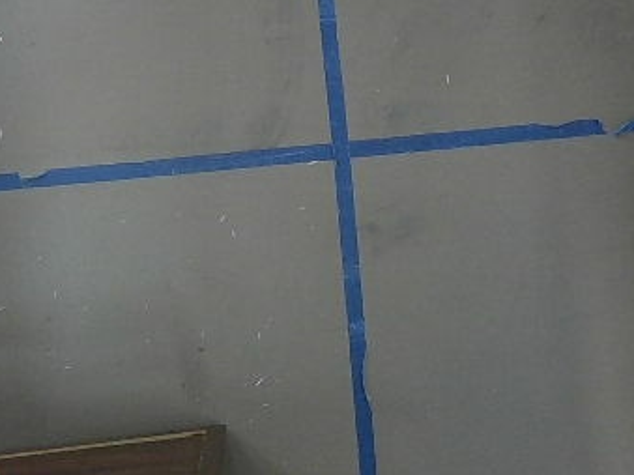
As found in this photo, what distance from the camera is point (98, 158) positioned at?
0.501 meters

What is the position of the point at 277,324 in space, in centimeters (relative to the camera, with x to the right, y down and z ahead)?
(-2.3, 5.1, 51.1)

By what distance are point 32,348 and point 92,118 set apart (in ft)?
0.459

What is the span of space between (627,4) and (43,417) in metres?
0.420

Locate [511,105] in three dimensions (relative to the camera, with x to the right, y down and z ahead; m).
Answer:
(0.113, -0.078, 0.522)

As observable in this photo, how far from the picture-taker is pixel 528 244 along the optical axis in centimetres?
52.4

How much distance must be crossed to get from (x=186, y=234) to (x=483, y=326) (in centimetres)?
18.3

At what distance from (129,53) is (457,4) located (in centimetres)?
19.4

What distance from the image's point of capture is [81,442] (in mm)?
501

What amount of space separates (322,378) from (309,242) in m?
0.081

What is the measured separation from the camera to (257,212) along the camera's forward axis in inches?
20.05

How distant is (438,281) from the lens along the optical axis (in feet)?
1.704

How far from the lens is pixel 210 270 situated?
507 millimetres

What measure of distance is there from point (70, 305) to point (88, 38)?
0.158m

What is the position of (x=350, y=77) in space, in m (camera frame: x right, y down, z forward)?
(0.019, -0.094, 0.513)

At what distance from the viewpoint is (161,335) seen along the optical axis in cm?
50.5

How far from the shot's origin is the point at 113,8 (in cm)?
50.0

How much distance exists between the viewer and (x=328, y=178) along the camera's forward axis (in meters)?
0.513

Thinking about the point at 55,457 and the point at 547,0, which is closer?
the point at 55,457
